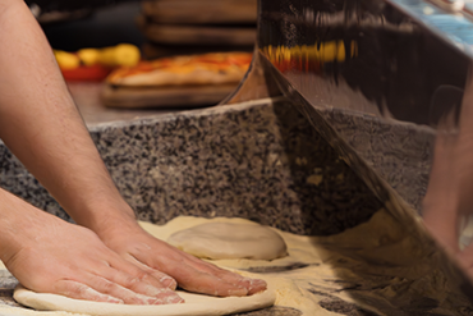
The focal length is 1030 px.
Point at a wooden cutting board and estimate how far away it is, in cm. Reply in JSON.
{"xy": [164, 96], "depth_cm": 197.1}
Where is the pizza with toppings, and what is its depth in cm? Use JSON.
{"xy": [184, 71], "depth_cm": 198.3}
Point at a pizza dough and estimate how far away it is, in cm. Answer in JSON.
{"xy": [148, 311], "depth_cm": 96.8}
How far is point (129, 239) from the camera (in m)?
1.07
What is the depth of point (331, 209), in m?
1.31
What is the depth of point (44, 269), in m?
0.99
